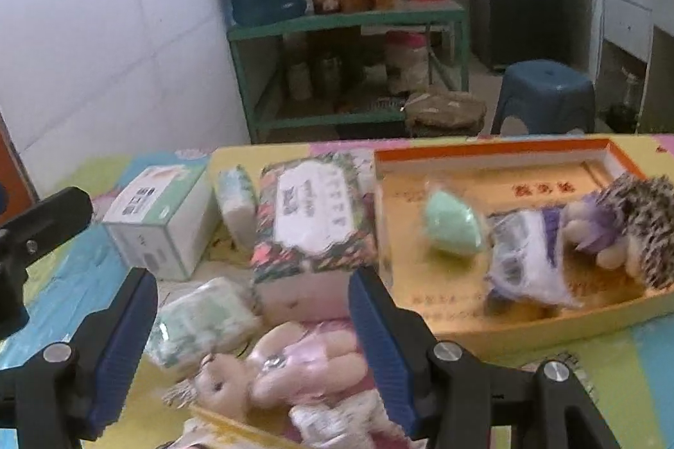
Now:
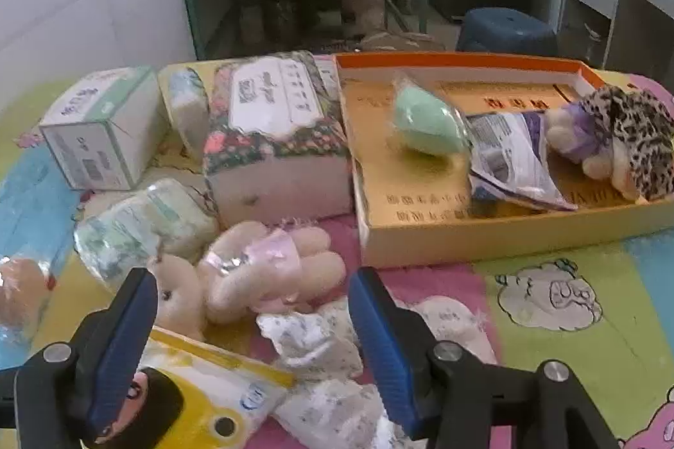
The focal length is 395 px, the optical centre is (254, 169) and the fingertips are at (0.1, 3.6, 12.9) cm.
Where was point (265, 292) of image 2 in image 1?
[298, 389]
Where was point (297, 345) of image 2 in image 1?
[320, 434]
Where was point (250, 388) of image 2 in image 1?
out of view
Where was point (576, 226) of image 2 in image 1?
[581, 323]
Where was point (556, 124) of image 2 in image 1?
[575, 218]
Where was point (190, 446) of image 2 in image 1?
out of view
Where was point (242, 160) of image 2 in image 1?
[284, 273]
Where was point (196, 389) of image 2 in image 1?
out of view
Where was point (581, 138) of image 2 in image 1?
[596, 233]
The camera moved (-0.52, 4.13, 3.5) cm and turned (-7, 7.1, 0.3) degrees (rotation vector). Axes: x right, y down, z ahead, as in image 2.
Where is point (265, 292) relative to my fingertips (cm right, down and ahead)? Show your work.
In image 1: (298, 389)
Lens distortion: too large to triangulate
Depth ≈ 17.2 cm
Right of the camera ≈ 0.5 cm
Down from the camera ≈ 5.6 cm
Offset = (right, down, depth) − fingertips = (0.5, 5.6, 17.2) − (0.1, 3.6, 12.9) = (0.4, 2.0, 4.3) cm
Between the fingers? no
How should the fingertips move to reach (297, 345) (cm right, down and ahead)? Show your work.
In image 1: (320, 434)
Lens distortion: too large to triangulate
Depth ≈ 14.8 cm
Right of the camera ≈ 1.7 cm
Down from the camera ≈ 7.1 cm
Offset = (right, down, depth) − fingertips = (1.7, 7.1, 14.8) − (0.1, 3.6, 12.9) = (1.6, 3.5, 1.9) cm
Between the fingers? no
